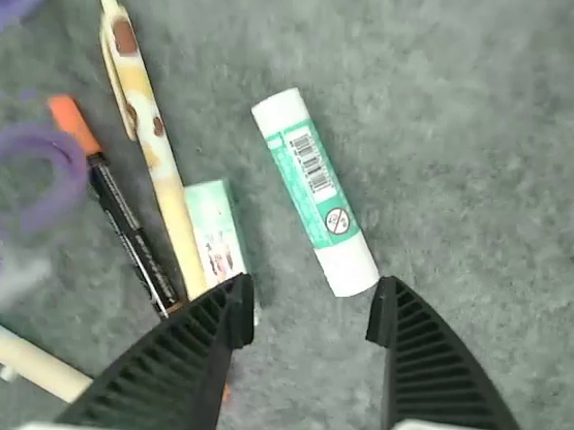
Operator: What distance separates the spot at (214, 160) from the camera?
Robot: 0.192 m.
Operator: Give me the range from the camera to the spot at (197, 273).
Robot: 0.188 m.
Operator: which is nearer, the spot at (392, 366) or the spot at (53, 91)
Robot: The spot at (392, 366).
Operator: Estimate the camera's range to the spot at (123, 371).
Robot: 0.092 m.
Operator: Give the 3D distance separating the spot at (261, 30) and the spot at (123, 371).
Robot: 0.142 m.
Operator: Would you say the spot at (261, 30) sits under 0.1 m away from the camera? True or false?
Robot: False.
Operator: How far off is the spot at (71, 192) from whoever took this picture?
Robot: 0.195 m.
